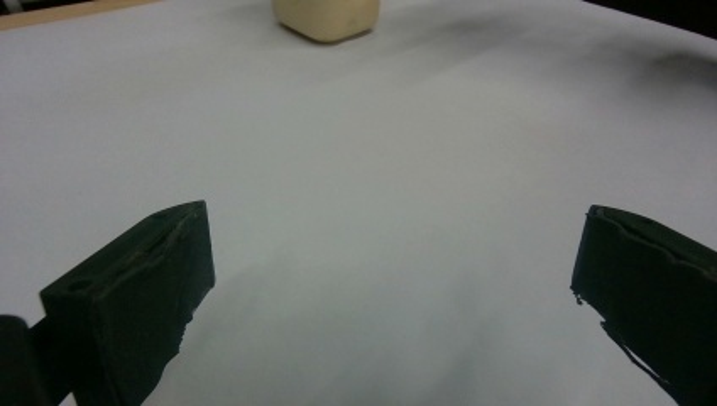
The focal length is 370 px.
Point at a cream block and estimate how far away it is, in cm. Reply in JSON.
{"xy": [330, 21], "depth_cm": 31.5}
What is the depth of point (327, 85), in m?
0.28
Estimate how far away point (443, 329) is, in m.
0.15
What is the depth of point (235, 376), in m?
0.13
